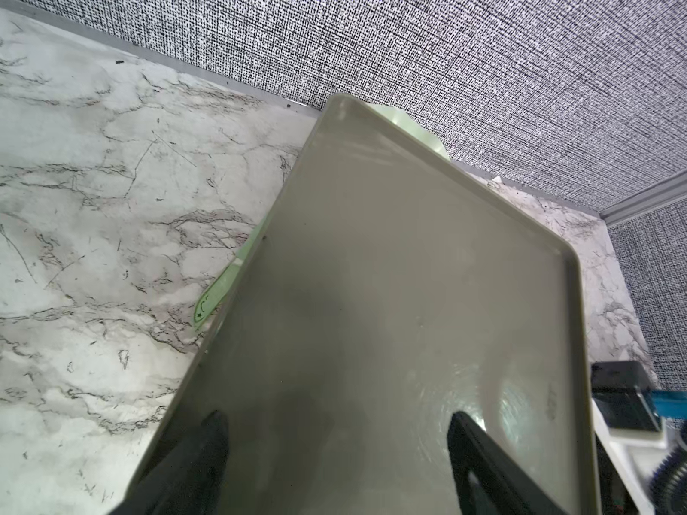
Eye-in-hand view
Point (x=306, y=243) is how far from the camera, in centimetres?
12.9 cm or so.
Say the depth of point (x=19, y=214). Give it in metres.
Point (x=19, y=214) sits about 0.248 m away.
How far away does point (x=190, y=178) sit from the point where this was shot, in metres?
Maybe 0.326 m.
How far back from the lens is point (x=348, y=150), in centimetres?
15.5 cm, roughly.
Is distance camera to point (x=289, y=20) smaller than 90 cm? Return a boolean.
True
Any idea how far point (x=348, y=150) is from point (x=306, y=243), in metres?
It's about 0.058 m.
